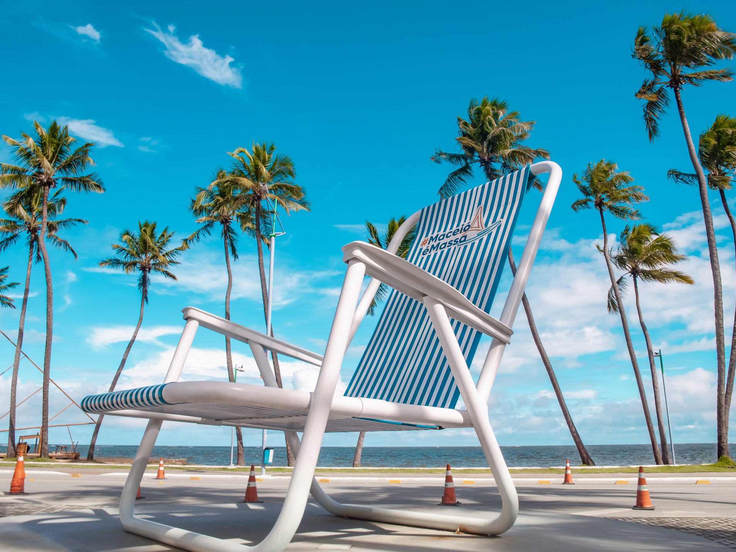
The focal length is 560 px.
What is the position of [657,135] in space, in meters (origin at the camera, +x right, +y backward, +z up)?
(9.45, -18.36, 4.58)

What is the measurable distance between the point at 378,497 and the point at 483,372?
4.47 meters

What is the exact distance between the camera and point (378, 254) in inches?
116

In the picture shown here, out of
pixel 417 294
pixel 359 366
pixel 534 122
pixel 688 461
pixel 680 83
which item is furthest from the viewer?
pixel 688 461

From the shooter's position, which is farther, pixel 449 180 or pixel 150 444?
pixel 449 180

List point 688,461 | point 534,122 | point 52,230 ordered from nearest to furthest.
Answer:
1. point 534,122
2. point 52,230
3. point 688,461

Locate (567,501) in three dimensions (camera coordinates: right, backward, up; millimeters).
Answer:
(2423, -6815, -2733)

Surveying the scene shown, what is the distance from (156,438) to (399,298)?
7.00ft

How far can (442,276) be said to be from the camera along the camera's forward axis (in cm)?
436

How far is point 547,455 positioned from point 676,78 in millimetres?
60187

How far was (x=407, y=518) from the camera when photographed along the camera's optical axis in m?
4.03

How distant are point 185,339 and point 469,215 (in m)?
2.38

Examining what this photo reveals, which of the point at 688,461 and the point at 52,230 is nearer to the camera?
the point at 52,230

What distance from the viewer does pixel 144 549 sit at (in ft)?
10.4

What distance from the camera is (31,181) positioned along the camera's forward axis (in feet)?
77.1

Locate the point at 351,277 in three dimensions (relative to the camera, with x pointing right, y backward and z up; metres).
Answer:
(-0.08, -2.83, -0.01)

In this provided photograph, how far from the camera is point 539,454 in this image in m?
78.7

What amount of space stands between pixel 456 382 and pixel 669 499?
5.56 meters

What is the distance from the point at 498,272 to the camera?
3.96 m

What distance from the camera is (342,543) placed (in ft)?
11.0

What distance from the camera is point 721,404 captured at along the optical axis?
16.3 meters

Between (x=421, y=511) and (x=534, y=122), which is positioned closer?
(x=421, y=511)

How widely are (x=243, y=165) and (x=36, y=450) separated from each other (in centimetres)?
1970
